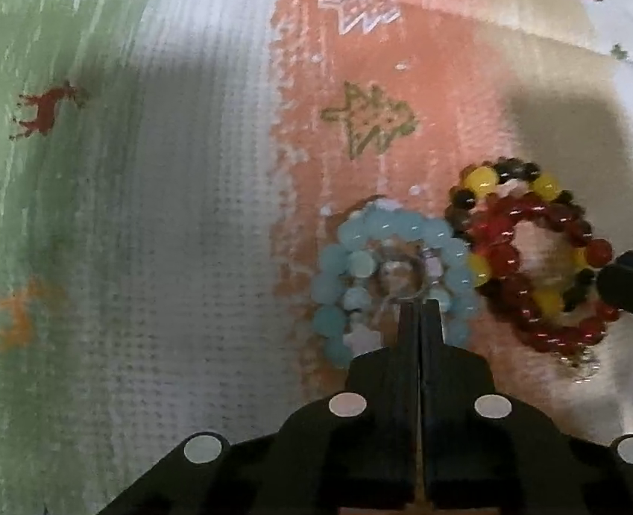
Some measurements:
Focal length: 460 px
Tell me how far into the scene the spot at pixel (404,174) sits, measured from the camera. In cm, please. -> 18.5 cm
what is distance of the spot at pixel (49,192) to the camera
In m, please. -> 0.154 m
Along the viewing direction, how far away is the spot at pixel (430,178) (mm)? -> 187 mm
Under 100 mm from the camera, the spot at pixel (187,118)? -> no
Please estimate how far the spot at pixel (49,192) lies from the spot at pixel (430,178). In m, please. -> 0.156 m
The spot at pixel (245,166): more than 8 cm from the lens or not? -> yes
